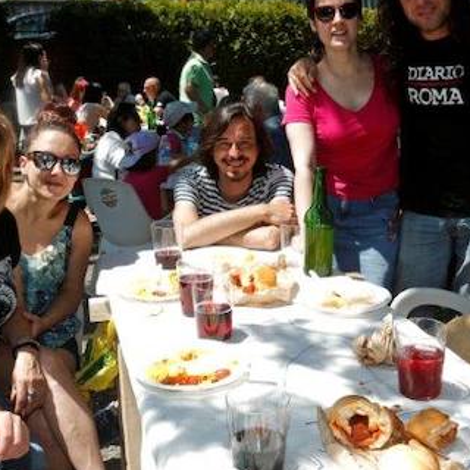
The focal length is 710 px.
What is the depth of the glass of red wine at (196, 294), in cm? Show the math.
Endpoints: (192, 266), (193, 317)
Physical size ≈ 17.9 cm
Size in the image = √((193 - 192)² + (317 - 266)²) = 51 px
Depth = focal length × physical size / size in the image = 710 × 17.9 / 51 = 249.2 cm
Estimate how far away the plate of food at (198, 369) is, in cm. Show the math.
Endpoints: (142, 373), (243, 367)
Physical size ≈ 28.6 cm
Size in the image = √((243 - 142)² + (373 - 367)²) = 101 px
Depth = focal length × physical size / size in the image = 710 × 28.6 / 101 = 201.0 cm
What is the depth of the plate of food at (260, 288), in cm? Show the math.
Endpoints: (225, 285), (296, 285)
Physical size ≈ 26.9 cm
Size in the image = 296 - 225 = 71 px
Depth = focal length × physical size / size in the image = 710 × 26.9 / 71 = 269.0 cm
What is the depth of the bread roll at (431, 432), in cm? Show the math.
Endpoints: (410, 415), (455, 440)
Physical size ≈ 11.7 cm
Size in the image = √((455 - 410)² + (440 - 415)²) = 51 px
Depth = focal length × physical size / size in the image = 710 × 11.7 / 51 = 162.9 cm
